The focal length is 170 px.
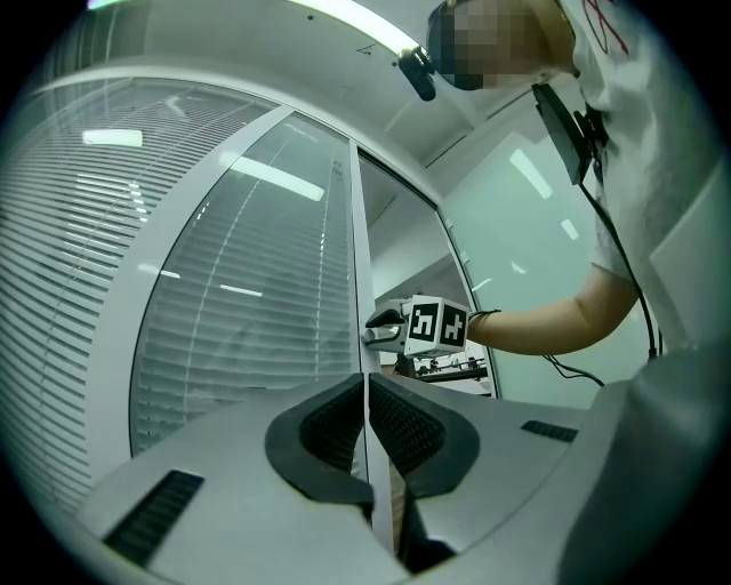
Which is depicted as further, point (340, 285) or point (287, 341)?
point (340, 285)

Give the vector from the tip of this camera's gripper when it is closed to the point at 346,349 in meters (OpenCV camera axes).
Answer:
(-0.048, 0.066, 0.241)

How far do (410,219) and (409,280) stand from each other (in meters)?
0.88

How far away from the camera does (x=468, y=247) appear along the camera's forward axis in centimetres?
102.0

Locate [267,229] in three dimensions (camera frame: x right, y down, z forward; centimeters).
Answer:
(-21.8, -14.2, 34.2)

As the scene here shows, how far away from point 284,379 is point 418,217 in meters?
2.38

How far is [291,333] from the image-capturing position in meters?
0.30

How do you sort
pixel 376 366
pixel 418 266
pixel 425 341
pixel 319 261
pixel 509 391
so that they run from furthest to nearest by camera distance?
pixel 418 266, pixel 509 391, pixel 319 261, pixel 376 366, pixel 425 341

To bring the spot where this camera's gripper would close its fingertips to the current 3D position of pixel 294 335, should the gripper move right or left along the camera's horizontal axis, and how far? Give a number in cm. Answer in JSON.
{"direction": "left", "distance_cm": 14.1}

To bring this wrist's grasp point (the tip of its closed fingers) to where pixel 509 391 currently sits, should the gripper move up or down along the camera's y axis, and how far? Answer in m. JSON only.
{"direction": "down", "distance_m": 0.452}

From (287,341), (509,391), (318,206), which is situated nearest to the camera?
(287,341)

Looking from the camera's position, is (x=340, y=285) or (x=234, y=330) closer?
(x=234, y=330)

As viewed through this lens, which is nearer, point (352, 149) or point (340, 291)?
point (340, 291)

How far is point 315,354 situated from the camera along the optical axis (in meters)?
0.31

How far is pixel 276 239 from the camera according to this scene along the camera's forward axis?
1.141 ft

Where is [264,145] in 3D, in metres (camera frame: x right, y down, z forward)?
(-0.337, -0.489, 0.420)

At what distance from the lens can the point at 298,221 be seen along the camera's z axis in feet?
1.31

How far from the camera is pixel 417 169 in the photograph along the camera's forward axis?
1.52m

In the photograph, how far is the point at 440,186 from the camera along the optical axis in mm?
1901

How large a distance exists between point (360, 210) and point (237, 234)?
0.38 metres

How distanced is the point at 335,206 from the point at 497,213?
40.07 inches

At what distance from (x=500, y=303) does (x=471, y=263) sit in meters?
0.32

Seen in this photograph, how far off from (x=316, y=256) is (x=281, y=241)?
0.09m

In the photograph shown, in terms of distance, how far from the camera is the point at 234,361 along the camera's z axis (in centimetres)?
22.4

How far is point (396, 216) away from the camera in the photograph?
2.53m

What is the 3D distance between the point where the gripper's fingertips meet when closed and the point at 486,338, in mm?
227

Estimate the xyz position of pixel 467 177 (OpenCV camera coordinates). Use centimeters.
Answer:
(79.0, -89.3, 107.7)
